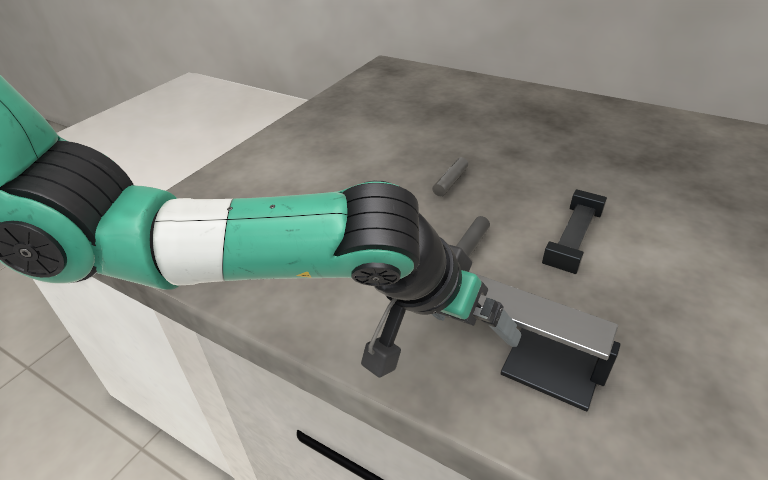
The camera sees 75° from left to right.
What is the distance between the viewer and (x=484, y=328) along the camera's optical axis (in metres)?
0.640

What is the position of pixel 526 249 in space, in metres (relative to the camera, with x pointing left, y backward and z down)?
(-0.214, -0.754, 0.014)

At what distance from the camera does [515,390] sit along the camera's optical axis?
1.870 feet

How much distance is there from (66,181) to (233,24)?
1844 millimetres

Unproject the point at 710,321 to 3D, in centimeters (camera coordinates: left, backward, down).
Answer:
(-41.5, -63.8, 10.4)

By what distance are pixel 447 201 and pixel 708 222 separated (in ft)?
1.344

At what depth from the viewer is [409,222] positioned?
1.159 ft

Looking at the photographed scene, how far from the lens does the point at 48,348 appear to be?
71.20 inches

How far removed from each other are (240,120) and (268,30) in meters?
0.790

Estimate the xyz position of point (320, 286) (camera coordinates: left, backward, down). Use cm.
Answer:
(9.0, -70.8, 6.6)

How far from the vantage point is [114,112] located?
1.331m

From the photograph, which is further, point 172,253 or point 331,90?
point 331,90

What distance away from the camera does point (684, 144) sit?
0.976 metres

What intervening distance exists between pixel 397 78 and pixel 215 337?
837mm

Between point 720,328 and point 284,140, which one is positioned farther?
point 284,140

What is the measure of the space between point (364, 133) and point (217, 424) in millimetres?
715

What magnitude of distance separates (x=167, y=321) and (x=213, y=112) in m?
0.636

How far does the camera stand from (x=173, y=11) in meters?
2.093

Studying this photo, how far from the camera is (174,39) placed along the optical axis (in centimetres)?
218.9

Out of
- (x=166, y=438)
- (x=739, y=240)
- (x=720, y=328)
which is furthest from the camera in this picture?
(x=166, y=438)

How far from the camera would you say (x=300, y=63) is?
1902 millimetres

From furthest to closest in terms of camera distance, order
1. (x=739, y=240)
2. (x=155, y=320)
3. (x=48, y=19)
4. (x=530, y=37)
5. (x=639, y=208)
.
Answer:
1. (x=48, y=19)
2. (x=530, y=37)
3. (x=155, y=320)
4. (x=639, y=208)
5. (x=739, y=240)

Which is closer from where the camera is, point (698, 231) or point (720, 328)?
point (720, 328)
